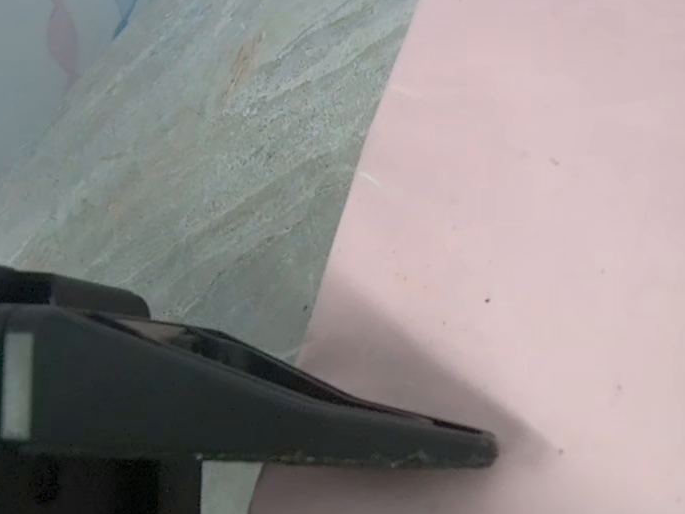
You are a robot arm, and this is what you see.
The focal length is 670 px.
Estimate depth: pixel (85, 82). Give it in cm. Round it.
It's roughly 59cm from the lens.
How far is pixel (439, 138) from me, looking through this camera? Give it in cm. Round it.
Roughly 18cm.
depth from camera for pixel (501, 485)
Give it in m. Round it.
About 0.12m from the camera.
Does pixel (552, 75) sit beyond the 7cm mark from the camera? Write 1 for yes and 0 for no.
1
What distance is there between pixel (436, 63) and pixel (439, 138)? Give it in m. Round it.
0.03m or so.
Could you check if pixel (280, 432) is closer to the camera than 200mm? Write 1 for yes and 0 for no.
1
